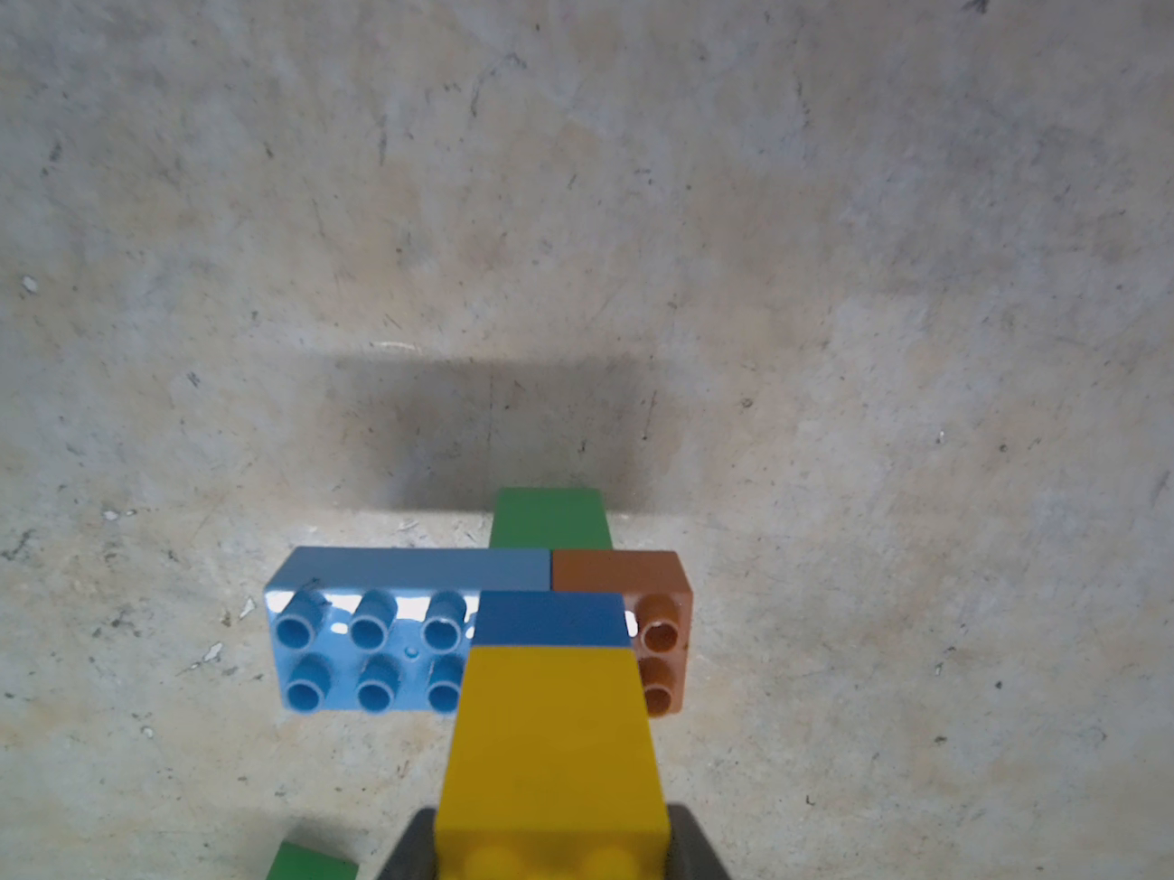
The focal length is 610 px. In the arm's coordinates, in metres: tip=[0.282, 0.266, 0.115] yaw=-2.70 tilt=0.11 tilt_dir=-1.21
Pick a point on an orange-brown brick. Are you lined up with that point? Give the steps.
Orange-brown brick: at (644, 576)
Spot straight below the gripper: (563, 820)
Error right in the image ≈ 0.020 m
Error up in the image ≈ 0.008 m
Image right, in the arm's axes = (cos(yaw), sin(yaw)) = (cos(-2.70), sin(-2.70)) = (-0.904, -0.427)
Image up, in the arm's axes = (-sin(yaw), cos(yaw)) = (0.427, -0.904)
Move = error right * image right + error up * image up = 0.020 * (-0.904, -0.427) + 0.008 * (0.427, -0.904) = (-0.015, -0.016) m
New position = tip + move = (0.282, 0.266) + (-0.015, -0.016) = (0.267, 0.250) m
Distance to move = sqrt((-0.015)^2 + (-0.016)^2) = 0.022 m
Lined up (within 0.02 m)? 0.022 >= 0.02, so no
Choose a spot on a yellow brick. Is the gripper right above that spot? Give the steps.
Yellow brick: at (554, 828)
Spot straight below the gripper: (563, 820)
Error right in the image ≈ -0.001 m
Error up in the image ≈ 0.009 m
Image right, in the arm's axes = (cos(yaw), sin(yaw)) = (cos(-2.70), sin(-2.70)) = (-0.904, -0.427)
Image up, in the arm's axes = (-sin(yaw), cos(yaw)) = (0.427, -0.904)
Move = error right * image right + error up * image up = -0.001 * (-0.904, -0.427) + 0.009 * (0.427, -0.904) = (0.005, -0.008) m
New position = tip + move = (0.282, 0.266) + (0.005, -0.008) = (0.287, 0.258) m
Distance to move = sqrt(0.005^2 + (-0.008)^2) = 0.009 m
Lined up (within 0.02 m)? 0.009 < 0.02, so yes
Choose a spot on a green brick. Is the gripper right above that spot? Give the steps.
Green brick: at (542, 516)
Spot straight below the gripper: (563, 820)
Error right in the image ≈ -0.006 m
Error up in the image ≈ 0.009 m
Image right, in the arm's axes = (cos(yaw), sin(yaw)) = (cos(-2.70), sin(-2.70)) = (-0.904, -0.427)
Image up, in the arm's axes = (-sin(yaw), cos(yaw)) = (0.427, -0.904)
Move = error right * image right + error up * image up = -0.006 * (-0.904, -0.427) + 0.009 * (0.427, -0.904) = (0.009, -0.006) m
New position = tip + move = (0.282, 0.266) + (0.009, -0.006) = (0.291, 0.260) m
Distance to move = sqrt(0.009^2 + (-0.006)^2) = 0.011 m
Lined up (within 0.02 m)? 0.011 < 0.02, so yes
